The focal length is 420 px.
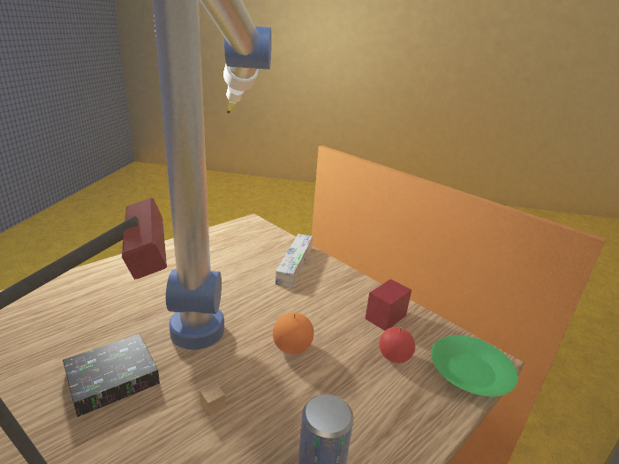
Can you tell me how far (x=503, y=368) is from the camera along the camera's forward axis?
2.565ft

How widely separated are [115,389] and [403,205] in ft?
3.014

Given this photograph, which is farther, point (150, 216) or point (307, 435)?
point (307, 435)

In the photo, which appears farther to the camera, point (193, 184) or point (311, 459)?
point (193, 184)

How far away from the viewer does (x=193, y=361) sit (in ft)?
2.492

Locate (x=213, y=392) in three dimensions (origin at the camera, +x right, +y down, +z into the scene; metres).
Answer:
(-0.153, 0.256, 0.662)

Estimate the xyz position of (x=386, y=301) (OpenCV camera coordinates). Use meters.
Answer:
(0.157, 0.141, 0.849)

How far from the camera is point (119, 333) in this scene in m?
0.811

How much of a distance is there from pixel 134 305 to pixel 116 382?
24.8 cm

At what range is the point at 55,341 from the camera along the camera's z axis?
77.8 centimetres

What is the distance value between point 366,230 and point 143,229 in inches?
44.75

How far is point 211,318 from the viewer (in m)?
0.805

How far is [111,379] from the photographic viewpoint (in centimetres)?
66.9

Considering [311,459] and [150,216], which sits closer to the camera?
[150,216]

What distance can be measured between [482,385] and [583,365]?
5.603 ft

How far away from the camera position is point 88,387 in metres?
0.652

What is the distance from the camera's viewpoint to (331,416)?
0.529m
